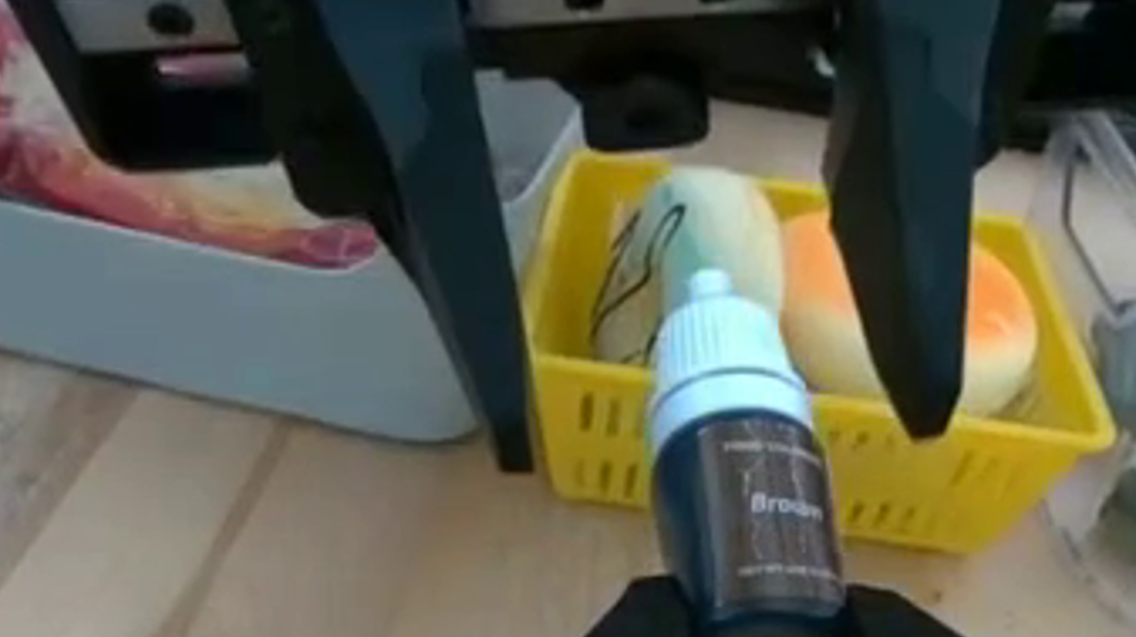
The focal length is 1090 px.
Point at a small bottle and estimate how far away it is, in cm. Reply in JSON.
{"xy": [746, 517], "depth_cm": 10.0}
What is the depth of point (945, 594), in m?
0.302
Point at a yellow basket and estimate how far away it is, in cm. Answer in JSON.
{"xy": [938, 493], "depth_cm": 29.2}
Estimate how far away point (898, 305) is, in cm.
12.4
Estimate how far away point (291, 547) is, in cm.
28.2
